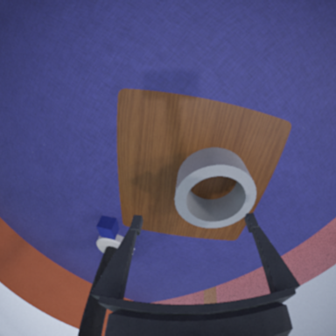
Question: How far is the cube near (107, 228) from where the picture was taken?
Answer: 28.6 cm

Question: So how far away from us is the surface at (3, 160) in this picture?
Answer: 28.8 cm

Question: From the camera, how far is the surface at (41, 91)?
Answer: 19.7 cm

